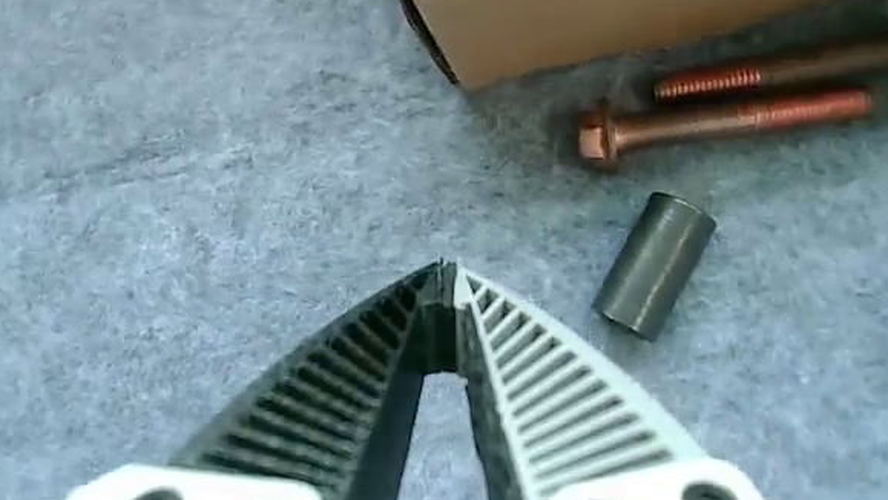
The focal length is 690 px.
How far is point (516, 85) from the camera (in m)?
0.197
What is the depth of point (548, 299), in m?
0.182
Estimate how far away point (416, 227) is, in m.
0.192
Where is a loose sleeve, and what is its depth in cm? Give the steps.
Pixel: (652, 267)
Endpoints: (621, 326), (688, 203)
Apparent size = √((688 − 621)² + (326 − 203)²) = 140 px
Physical size ≈ 3.4 cm
Distance = focal length × physical size / apparent size = 690 × 3.4 / 140 = 16.8 cm
